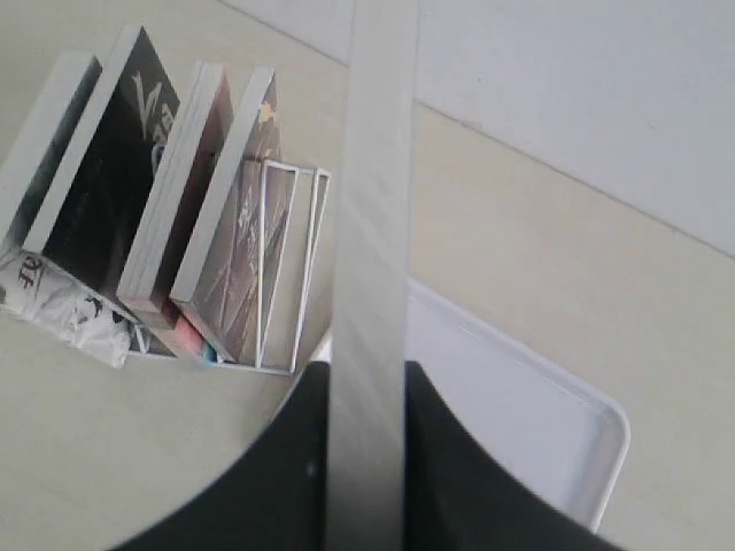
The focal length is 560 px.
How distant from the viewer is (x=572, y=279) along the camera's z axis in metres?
0.531

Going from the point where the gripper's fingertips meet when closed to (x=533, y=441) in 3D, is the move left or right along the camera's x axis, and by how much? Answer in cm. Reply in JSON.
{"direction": "right", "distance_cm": 14.0}

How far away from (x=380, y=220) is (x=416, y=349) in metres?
0.408

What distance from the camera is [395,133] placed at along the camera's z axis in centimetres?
10.2

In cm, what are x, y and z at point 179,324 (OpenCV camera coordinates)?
(-11.2, 4.4, 34.1)

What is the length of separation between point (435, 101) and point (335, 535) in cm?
52.9

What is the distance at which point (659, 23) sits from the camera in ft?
1.252

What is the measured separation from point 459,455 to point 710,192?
0.506 metres

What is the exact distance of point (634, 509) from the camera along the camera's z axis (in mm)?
462

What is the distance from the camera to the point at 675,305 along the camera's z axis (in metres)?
0.530

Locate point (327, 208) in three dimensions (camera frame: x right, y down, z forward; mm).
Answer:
(-36, -41, 541)

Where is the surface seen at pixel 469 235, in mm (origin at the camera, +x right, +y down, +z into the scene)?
(99, -15, 539)

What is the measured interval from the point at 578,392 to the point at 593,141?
0.221 m

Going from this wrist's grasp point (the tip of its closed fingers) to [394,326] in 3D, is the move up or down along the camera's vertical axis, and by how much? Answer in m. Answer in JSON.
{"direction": "up", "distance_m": 0.019}

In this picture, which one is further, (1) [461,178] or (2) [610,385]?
(1) [461,178]

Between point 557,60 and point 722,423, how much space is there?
1.119ft

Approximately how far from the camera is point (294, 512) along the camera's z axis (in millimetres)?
68

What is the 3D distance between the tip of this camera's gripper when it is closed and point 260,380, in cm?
37.5

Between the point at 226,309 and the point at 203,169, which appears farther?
the point at 226,309

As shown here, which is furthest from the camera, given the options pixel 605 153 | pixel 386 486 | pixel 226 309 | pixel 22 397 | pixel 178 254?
pixel 605 153

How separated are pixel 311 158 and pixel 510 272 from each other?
0.722 feet

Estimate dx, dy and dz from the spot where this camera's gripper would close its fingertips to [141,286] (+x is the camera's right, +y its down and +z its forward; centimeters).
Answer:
(-10.8, -1.5, 15.6)

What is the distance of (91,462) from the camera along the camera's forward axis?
443mm

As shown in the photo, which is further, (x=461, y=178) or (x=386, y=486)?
(x=461, y=178)

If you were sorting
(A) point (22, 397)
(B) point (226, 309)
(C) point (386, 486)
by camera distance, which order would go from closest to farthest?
(C) point (386, 486) → (B) point (226, 309) → (A) point (22, 397)

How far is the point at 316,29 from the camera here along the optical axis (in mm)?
567

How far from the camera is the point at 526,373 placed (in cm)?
49.3
